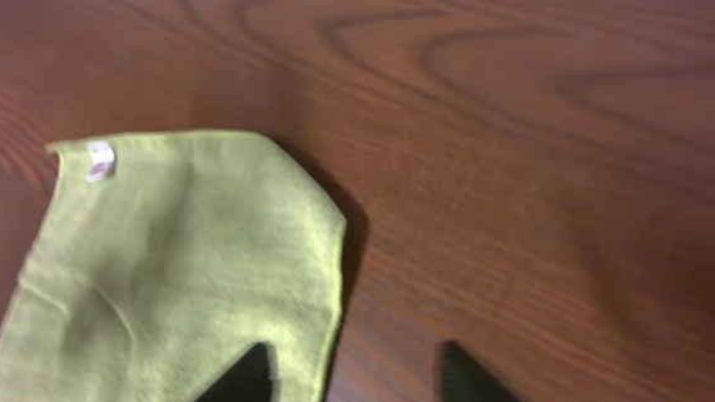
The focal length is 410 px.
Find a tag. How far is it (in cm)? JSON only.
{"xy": [102, 154], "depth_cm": 37.1}
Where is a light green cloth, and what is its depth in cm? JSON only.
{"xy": [183, 267], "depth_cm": 31.7}
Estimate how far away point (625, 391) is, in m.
0.21
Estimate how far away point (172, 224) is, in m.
0.34
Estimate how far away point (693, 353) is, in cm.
20.7
